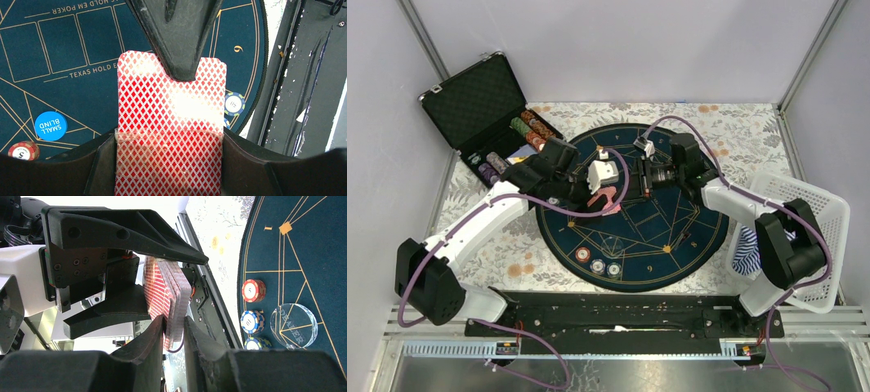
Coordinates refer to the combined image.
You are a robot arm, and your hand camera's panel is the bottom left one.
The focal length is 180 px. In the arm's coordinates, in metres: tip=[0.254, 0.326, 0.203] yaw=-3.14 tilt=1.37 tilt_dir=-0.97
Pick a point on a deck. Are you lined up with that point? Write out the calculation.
Deck: at (165, 287)
Spot straight below the gripper: (174, 317)
Gap right in the image ≈ 0.018 m (measured parallel to the ground, though from here the point appears left of the landing spot)
Gap up in the image ≈ 0.023 m
Image right, in the arm's axes = (cos(yaw), sin(yaw)) = (cos(-3.14), sin(-3.14)) = (-1.000, -0.002)
Image up, in the arm's axes = (-sin(yaw), cos(yaw)) = (0.002, -1.000)
Move = gap right · image right + gap up · image up = 0.018 · (-1.000, -0.002) + 0.023 · (0.002, -1.000) = (-0.018, -0.023) m
Target = tip + move = (0.254, 0.326) + (-0.018, -0.023) = (0.236, 0.303) m
Distance to move = √((-0.018)² + (-0.023)²) = 0.029 m
Lined up (within 0.02 m)? 0.029 ≥ 0.02, so no
